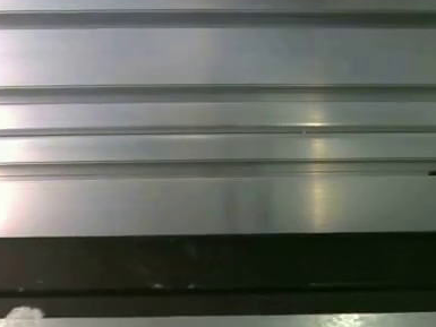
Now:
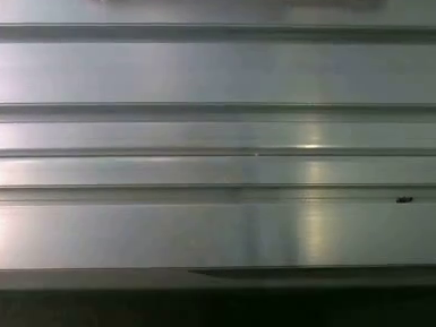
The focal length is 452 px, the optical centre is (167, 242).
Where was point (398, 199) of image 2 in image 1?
[430, 175]
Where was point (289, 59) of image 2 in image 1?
[334, 44]
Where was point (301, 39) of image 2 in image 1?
[346, 24]
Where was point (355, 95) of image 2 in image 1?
[394, 78]
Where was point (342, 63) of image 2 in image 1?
[383, 48]
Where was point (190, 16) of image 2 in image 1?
[243, 3]
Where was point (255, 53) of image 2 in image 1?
[303, 39]
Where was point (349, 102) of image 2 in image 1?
[389, 85]
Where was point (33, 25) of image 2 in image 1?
[95, 12]
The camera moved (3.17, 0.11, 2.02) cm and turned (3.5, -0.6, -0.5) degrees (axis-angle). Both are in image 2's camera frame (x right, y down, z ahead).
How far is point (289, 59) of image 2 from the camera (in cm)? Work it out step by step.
Match in image 1: (334, 44)
Lens distortion: small
Corrected for the turn = (334, 44) rotated by (-3.5, 0.6, 0.5) degrees = (337, 77)
Parallax in x = 337 − 289 = 48 px
Pixels from centre = 337 − 167 = 170 px
Depth = (focal length × move right − pixels from centre × move ahead) ÷ parallax = (452 × 3.17 − 170 × 2.02) ÷ 48 = (1432.84 − 343.4) ÷ 48 = 1089.44 ÷ 48 = 22.7 cm
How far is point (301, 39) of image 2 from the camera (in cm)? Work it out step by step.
Match in image 1: (346, 24)
Lens distortion: small
Corrected for the turn = (346, 24) rotated by (-3.5, 0.6, 0.5) degrees = (348, 58)
Parallax in x = 348 − 301 = 47 px
Pixels from centre = 348 − 167 = 181 px
Depth = (focal length × move right − pixels from centre × move ahead) ÷ parallax = (452 × 3.17 − 181 × 2.02) ÷ 47 = (1432.84 − 365.62) ÷ 47 = 1067.22 ÷ 47 = 22.7 cm
